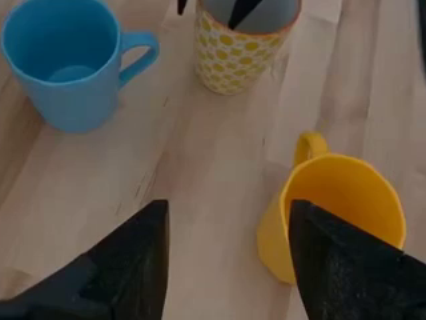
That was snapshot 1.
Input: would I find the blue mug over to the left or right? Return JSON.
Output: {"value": "left"}
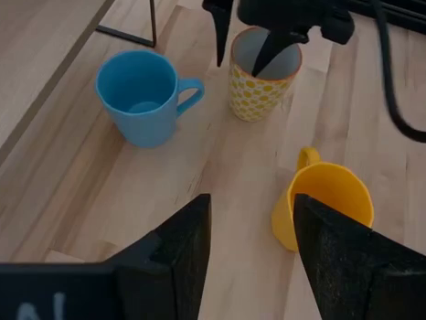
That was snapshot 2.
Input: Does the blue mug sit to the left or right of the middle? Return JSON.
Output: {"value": "left"}
